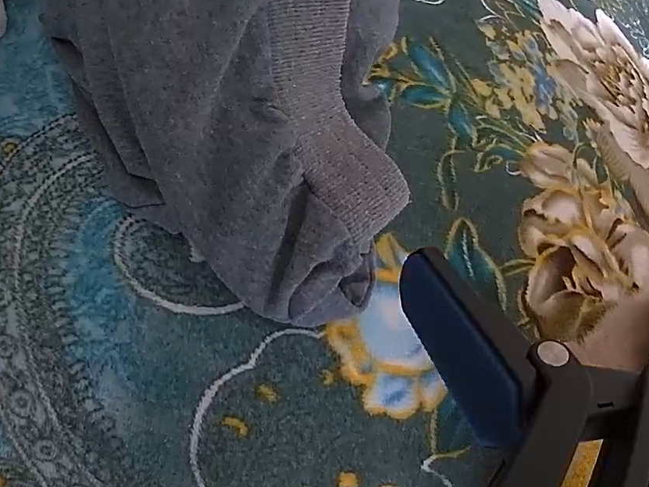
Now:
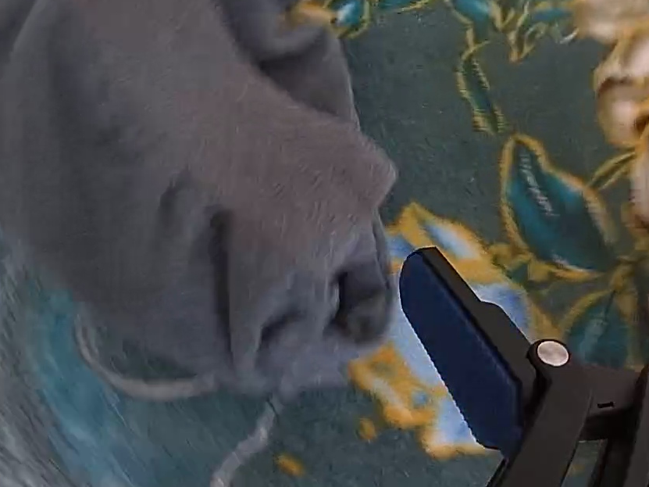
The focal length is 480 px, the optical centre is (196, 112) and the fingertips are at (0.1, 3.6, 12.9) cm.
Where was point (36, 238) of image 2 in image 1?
[164, 144]
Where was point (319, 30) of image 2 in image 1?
[378, 93]
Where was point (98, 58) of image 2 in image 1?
[272, 45]
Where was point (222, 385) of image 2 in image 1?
[245, 311]
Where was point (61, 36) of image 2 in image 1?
[257, 11]
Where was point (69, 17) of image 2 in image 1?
[266, 7]
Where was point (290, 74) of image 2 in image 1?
[352, 113]
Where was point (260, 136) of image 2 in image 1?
[341, 142]
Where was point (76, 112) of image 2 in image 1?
[245, 73]
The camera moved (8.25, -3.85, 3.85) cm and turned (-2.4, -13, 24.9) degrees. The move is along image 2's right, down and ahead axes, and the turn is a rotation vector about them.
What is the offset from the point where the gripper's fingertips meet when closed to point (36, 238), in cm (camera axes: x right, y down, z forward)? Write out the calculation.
Match in image 1: (164, 144)
Lens distortion: large, but it has little effect on this depth
Without the rotation = (164, 144) rotated by (2.4, 13, -24.9) degrees = (283, 112)
Parallax in x = 283 - 36 = 247 px
Pixels from centre = 283 - 196 = 87 px
Depth = (focal length · move right - pixels from centre · move ahead) / parallax = (480 · 8.25 - 87 · 3.85) / 247 = (3960 - 334.95) / 247 = 3625.05 / 247 = 14.7 cm
Right of the camera ≈ -5.2 cm
Down from the camera ≈ 4.1 cm
Offset = (right, down, depth) - fingertips = (-5.2, 4.1, 14.7) - (0.1, 3.6, 12.9) = (-5.3, 0.5, 1.8) cm
Between the fingers? no
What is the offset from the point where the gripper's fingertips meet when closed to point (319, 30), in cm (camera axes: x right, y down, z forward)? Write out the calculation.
Match in image 1: (378, 93)
Lens distortion: small
Without the rotation = (378, 93) rotated by (2.4, 13, -24.9) degrees = (481, -40)
Parallax in x = 481 - 319 = 162 px
Pixels from centre = 481 - 196 = 285 px
Depth = (focal length · move right - pixels from centre · move ahead) / parallax = (480 · 8.25 - 285 · 3.85) / 162 = (3960 - 1097.25) / 162 = 2862.75 / 162 = 17.7 cm
Right of the camera ≈ 4.7 cm
Down from the camera ≈ -3.1 cm
Offset = (right, down, depth) - fingertips = (4.7, -3.1, 17.7) - (0.1, 3.6, 12.9) = (4.6, -6.7, 4.8) cm
Between the fingers? no
